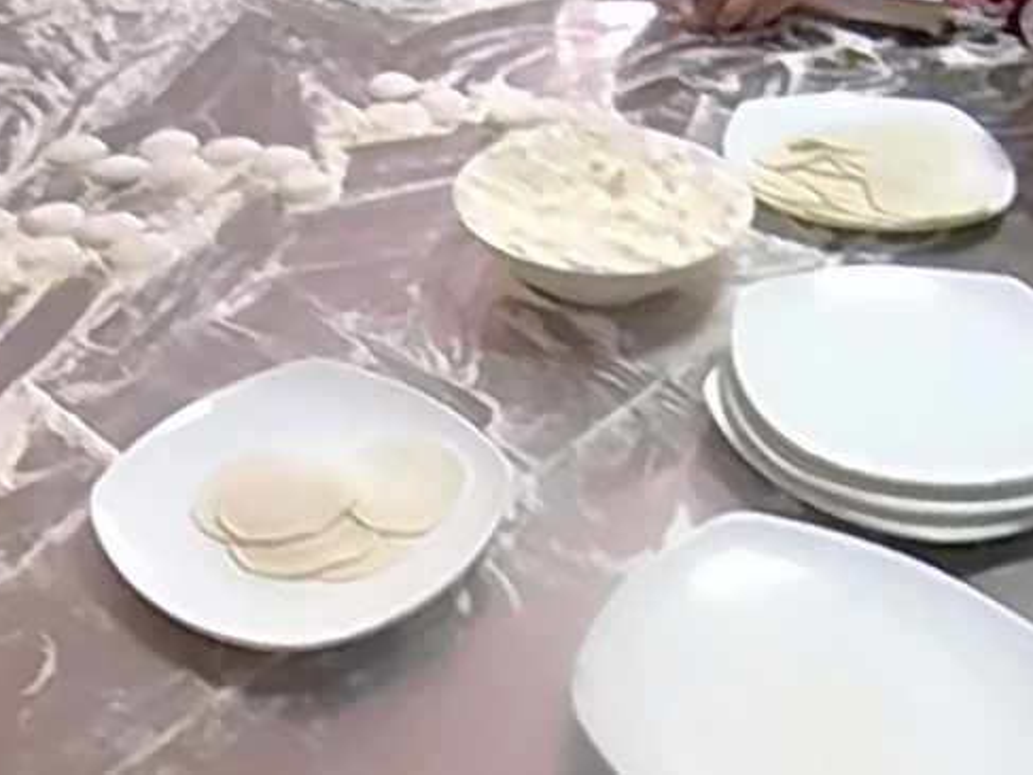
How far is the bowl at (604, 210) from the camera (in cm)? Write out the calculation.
Opposite edges: (459, 171), (728, 250)
Physical size ≈ 17.3 cm
Size in pixels = √((728 − 459)² + (250 − 171)²) = 280 px
Focal length ≈ 1450 px
Distance from the camera = focal length × physical size / size in pixels = 1450 × 17.3 / 280 = 89.6 cm
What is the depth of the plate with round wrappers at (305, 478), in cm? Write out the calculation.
Opposite edges: (88, 504), (511, 504)
Physical size ≈ 20.8 cm
Size in pixels = 511 − 88 = 423 px
Distance from the camera = focal length × physical size / size in pixels = 1450 × 20.8 / 423 = 71.3 cm
